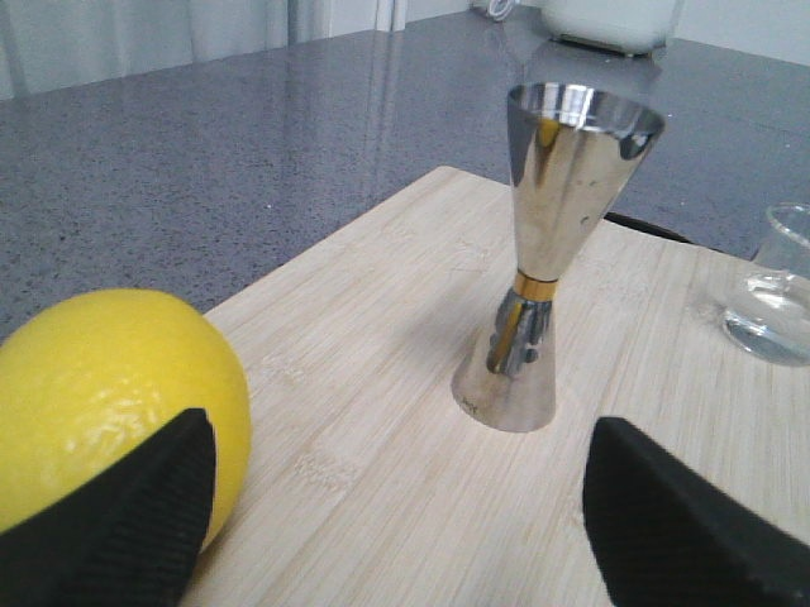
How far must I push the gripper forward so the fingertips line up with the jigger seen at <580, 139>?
Approximately 7.3 cm.
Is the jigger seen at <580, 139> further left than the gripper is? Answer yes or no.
no
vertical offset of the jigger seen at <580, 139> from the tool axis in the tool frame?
Up by 4.8 cm.
